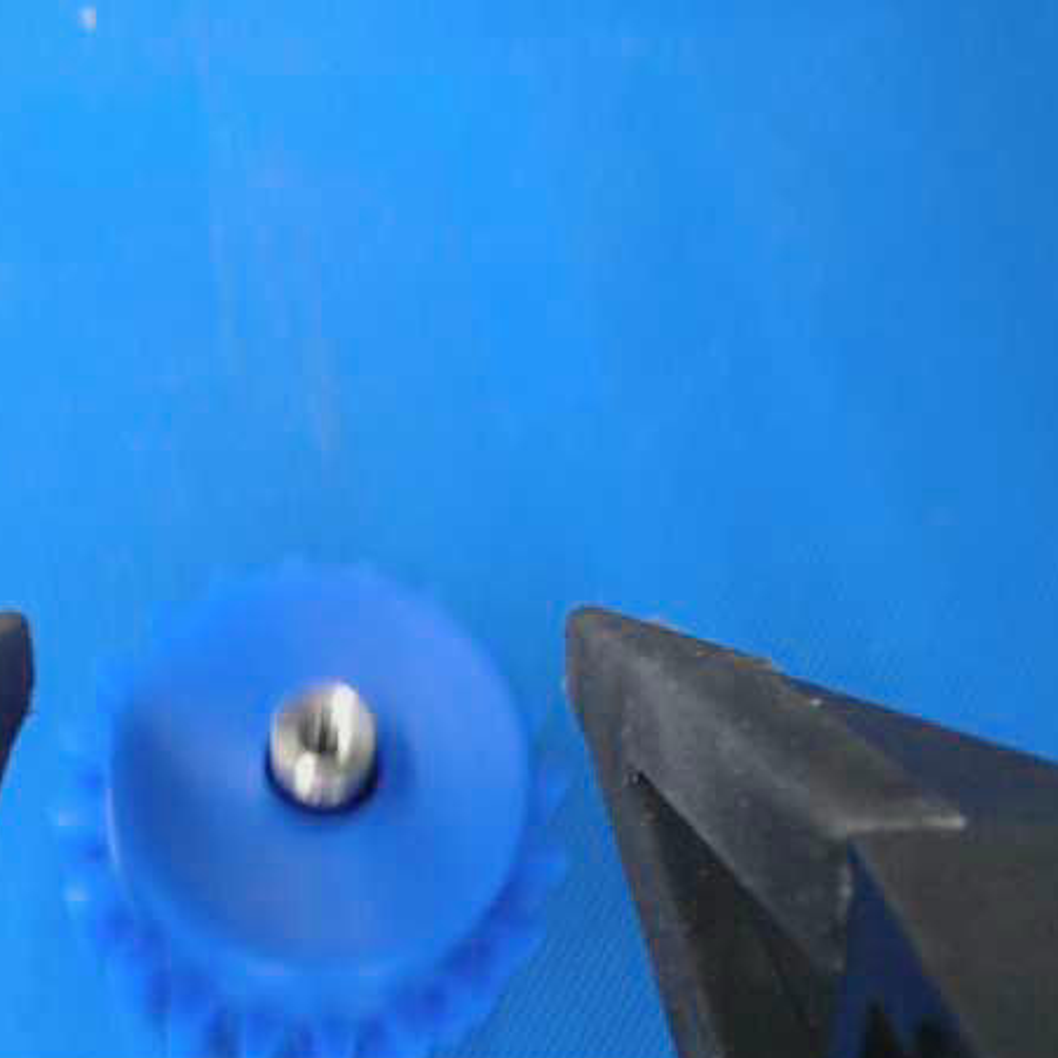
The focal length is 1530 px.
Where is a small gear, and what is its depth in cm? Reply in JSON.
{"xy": [313, 812], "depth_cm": 17.4}
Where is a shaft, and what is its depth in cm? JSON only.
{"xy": [322, 742], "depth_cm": 17.3}
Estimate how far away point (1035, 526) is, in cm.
24.7
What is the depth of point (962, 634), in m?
0.238
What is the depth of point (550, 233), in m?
0.262
